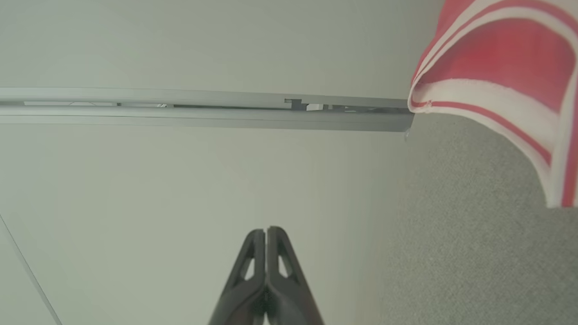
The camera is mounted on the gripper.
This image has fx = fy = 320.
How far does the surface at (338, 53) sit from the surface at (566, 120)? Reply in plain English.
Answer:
They're about 548 mm apart.
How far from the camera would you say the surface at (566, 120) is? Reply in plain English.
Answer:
It's 114 mm away.
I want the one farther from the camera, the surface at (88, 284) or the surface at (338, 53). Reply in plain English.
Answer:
Farther: the surface at (88, 284)
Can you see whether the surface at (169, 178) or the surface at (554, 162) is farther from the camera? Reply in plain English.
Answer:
Probably the surface at (169, 178).
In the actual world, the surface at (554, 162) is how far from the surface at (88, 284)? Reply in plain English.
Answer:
Just about 1126 mm.
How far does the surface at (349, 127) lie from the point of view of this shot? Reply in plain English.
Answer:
It's about 693 mm away.
